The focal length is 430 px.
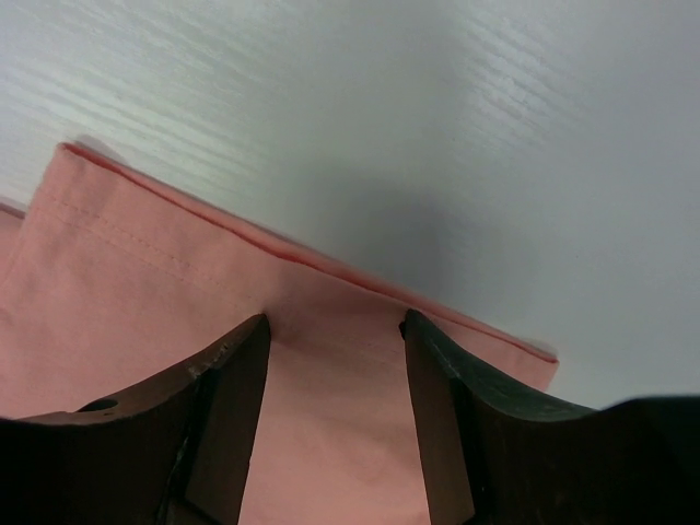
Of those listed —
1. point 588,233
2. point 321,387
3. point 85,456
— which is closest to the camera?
point 85,456

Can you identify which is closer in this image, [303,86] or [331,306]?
[303,86]

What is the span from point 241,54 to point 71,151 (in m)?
0.060

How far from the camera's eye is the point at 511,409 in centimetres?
6.9

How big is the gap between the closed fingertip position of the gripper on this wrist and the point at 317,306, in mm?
9

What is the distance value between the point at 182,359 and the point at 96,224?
2.12 inches

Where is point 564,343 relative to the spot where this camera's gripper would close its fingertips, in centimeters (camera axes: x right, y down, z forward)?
(8.0, 0.8, 0.1)

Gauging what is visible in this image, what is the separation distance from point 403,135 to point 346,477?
5.36 inches

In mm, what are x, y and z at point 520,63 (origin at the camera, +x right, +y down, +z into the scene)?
(43, -51, 109)

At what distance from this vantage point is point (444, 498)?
0.300 feet

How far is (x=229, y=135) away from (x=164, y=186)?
0.028m

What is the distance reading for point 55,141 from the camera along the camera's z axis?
5.21 inches

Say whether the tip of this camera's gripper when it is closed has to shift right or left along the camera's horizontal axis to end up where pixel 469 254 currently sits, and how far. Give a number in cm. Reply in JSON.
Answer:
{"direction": "right", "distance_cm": 4.2}

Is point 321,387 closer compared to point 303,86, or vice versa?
point 303,86

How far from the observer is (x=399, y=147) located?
12.3cm

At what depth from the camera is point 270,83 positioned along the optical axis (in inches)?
4.64

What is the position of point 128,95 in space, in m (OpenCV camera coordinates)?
(-0.064, -0.049, 0.123)

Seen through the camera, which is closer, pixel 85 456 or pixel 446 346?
pixel 85 456

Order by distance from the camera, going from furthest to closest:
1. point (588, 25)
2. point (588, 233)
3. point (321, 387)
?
1. point (321, 387)
2. point (588, 233)
3. point (588, 25)

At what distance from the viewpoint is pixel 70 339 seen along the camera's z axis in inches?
6.01

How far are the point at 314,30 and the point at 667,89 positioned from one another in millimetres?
91

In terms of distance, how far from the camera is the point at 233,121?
124mm

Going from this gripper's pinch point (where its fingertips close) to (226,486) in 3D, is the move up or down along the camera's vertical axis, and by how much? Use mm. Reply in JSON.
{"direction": "down", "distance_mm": 32}

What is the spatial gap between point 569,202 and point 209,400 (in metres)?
0.110

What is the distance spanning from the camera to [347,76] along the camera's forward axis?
115mm

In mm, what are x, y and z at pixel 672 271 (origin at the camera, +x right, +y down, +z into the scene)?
(99, 2, 133)

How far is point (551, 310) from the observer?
0.144m
